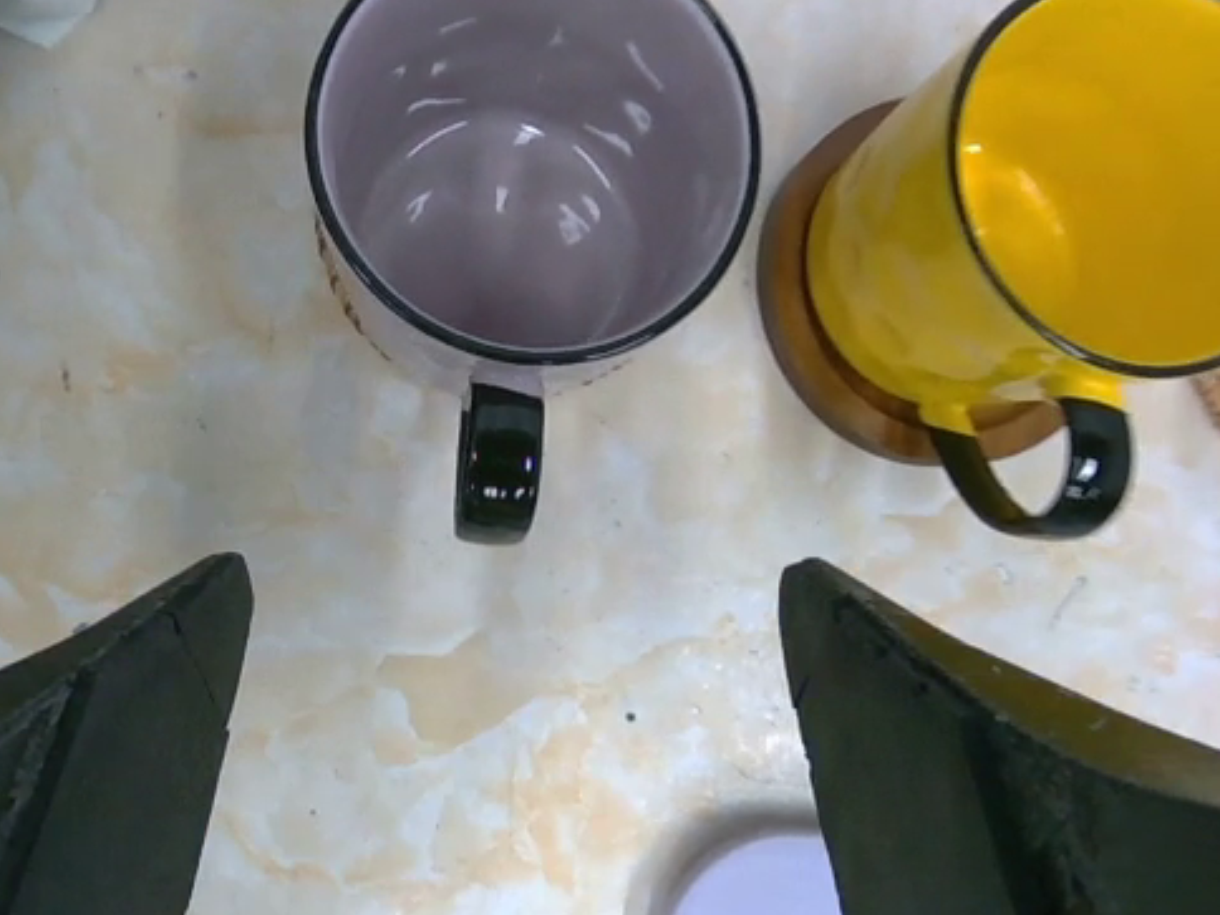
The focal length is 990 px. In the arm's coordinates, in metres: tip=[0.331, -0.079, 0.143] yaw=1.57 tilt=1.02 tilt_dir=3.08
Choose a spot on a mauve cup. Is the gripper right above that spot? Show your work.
Mauve cup: at (533, 134)
Where the gripper would land: (471, 590)
Error right in the picture ≈ 0.015 m
Error up in the picture ≈ 0.124 m
Picture right, in the arm's axes = (cos(yaw), sin(yaw)) = (cos(1.57), sin(1.57)) = (0.001, 1.000)
Picture up, in the arm's axes = (-sin(yaw), cos(yaw)) = (-1.000, 0.001)
Move = error right · picture right + error up · picture up = 0.015 · (0.001, 1.000) + 0.124 · (-1.000, 0.001) = (-0.124, 0.015) m
Goal = tip + move = (0.331, -0.079) + (-0.124, 0.015) = (0.207, -0.064) m
Distance to move = √((-0.124)² + 0.015²) = 0.125 m
Lined up (within 0.02 m)? 0.125 ≥ 0.02, so no
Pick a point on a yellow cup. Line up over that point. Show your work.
Yellow cup: at (1070, 223)
Where the gripper would land: (471, 590)
Error right in the picture ≈ 0.167 m
Error up in the picture ≈ 0.103 m
Picture right, in the arm's axes = (cos(yaw), sin(yaw)) = (cos(1.57), sin(1.57)) = (0.001, 1.000)
Picture up, in the arm's axes = (-sin(yaw), cos(yaw)) = (-1.000, 0.001)
Move = error right · picture right + error up · picture up = 0.167 · (0.001, 1.000) + 0.103 · (-1.000, 0.001) = (-0.103, 0.167) m
Goal = tip + move = (0.331, -0.079) + (-0.103, 0.167) = (0.228, 0.088) m
Distance to move = √((-0.103)² + 0.167²) = 0.196 m
Lined up before the move (within 0.02 m)? 0.196 ≥ 0.02, so no
